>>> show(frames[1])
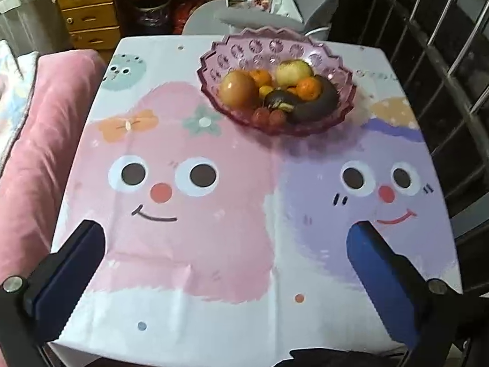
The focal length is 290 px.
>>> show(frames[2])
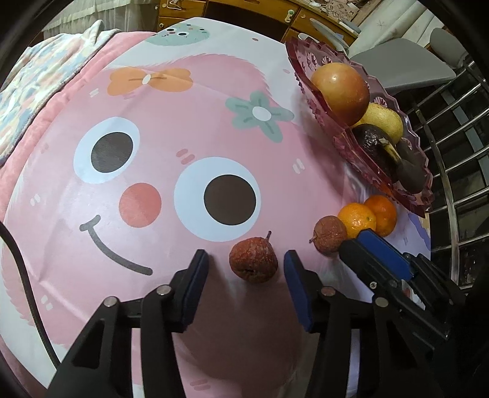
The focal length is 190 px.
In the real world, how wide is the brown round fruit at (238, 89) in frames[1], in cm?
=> 6.2 centimetres wide.
